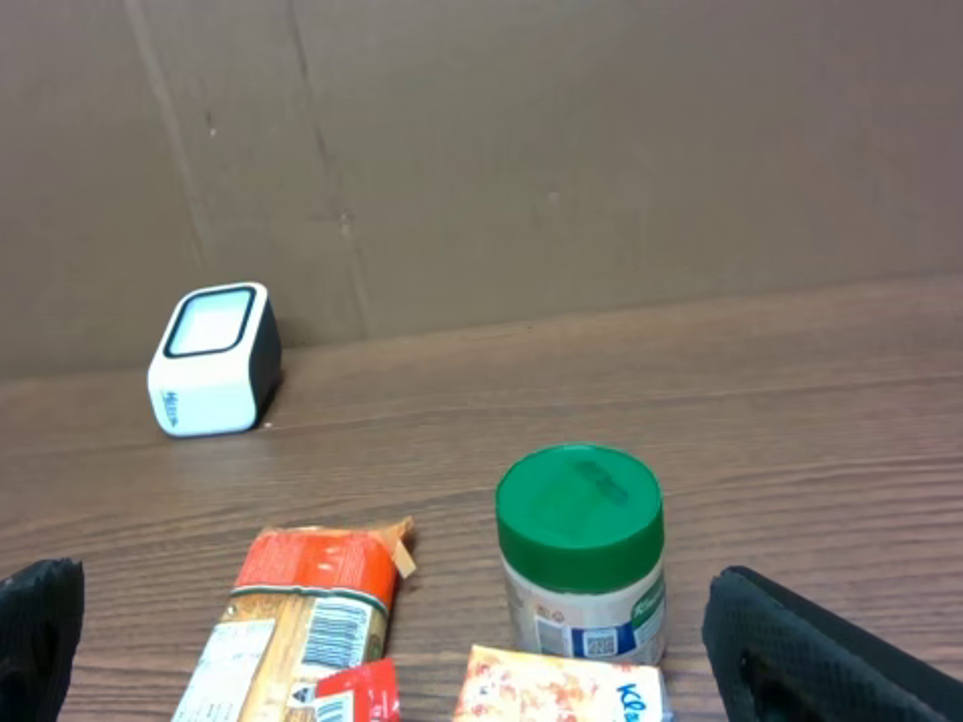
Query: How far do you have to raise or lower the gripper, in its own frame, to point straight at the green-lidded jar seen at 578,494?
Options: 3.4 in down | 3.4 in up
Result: 3.4 in down
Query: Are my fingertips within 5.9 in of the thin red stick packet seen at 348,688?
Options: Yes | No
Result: No
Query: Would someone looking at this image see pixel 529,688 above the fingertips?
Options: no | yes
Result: no
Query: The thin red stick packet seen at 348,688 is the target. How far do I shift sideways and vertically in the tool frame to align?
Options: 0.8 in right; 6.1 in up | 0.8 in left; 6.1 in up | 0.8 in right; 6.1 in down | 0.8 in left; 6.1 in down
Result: 0.8 in left; 6.1 in down
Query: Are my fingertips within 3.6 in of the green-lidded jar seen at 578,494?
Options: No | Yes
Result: No
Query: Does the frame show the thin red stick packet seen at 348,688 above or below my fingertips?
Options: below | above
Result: below
